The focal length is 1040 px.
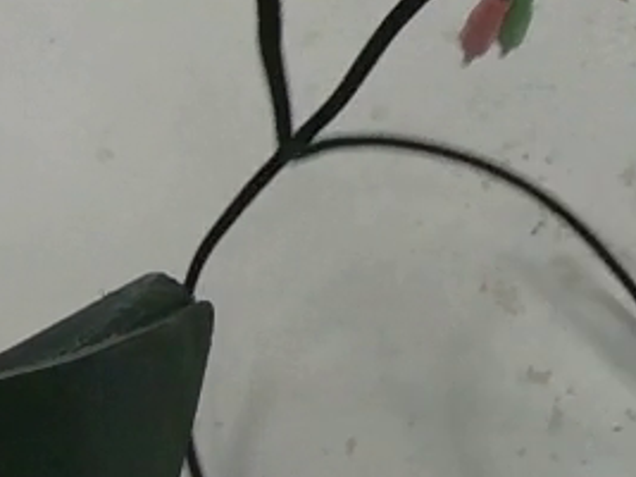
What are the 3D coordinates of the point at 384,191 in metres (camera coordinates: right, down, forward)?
(0.027, -0.018, 0.406)

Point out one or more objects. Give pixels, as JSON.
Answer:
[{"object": "jack plugs", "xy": [501, 20]}]

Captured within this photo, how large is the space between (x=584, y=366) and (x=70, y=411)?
0.258 metres

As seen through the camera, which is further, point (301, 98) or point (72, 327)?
point (301, 98)

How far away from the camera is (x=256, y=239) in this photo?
16.45 inches

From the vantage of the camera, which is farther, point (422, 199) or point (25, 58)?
point (25, 58)

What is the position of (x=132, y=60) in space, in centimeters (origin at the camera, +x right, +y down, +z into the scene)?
(-8.4, -8.3, 49.7)

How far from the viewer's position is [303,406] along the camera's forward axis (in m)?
0.374

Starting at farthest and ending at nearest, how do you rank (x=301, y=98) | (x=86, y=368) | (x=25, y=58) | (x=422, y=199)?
(x=25, y=58) > (x=301, y=98) > (x=422, y=199) > (x=86, y=368)

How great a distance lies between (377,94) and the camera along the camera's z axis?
0.432 metres

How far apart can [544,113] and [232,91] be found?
0.142 meters

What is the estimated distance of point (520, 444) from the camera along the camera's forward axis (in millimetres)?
337

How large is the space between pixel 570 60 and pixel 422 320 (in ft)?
0.402

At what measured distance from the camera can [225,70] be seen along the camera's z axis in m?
0.471

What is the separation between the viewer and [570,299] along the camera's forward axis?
354mm

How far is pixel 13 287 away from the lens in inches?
17.85

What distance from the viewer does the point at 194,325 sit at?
0.157 metres

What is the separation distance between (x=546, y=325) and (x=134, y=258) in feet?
0.572
